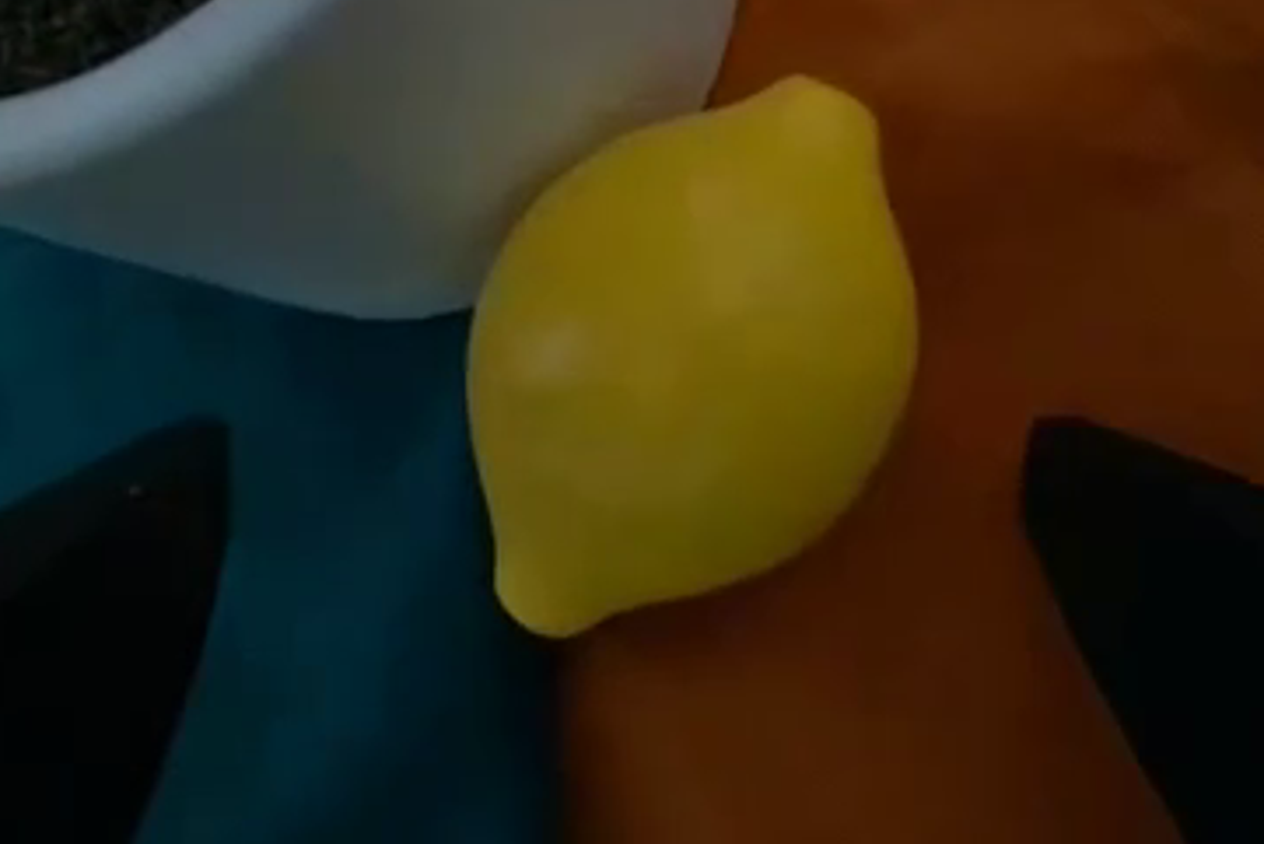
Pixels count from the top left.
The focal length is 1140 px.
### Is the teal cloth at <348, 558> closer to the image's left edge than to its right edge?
yes

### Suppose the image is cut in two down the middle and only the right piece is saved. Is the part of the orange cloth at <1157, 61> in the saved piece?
yes

